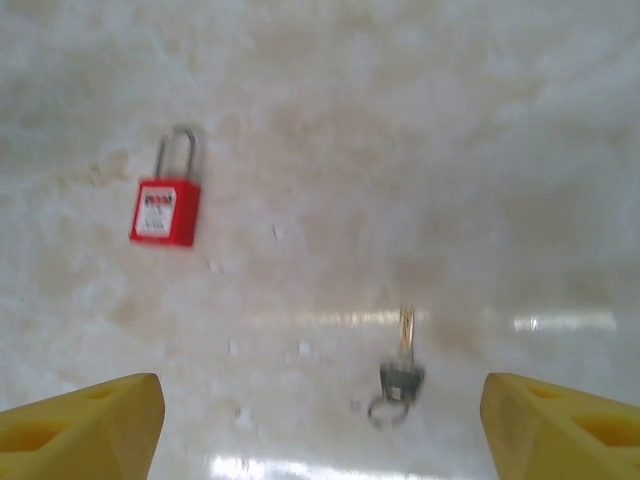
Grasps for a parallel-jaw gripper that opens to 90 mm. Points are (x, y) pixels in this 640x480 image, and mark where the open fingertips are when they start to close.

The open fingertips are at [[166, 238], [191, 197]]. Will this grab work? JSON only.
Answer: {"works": false, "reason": "too_narrow"}

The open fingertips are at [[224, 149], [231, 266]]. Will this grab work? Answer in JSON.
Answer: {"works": false, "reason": "misses"}

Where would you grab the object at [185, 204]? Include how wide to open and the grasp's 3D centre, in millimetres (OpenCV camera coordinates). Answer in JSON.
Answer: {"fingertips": [[126, 214], [221, 217]], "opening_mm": 81, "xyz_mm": [-104, -20, 275]}

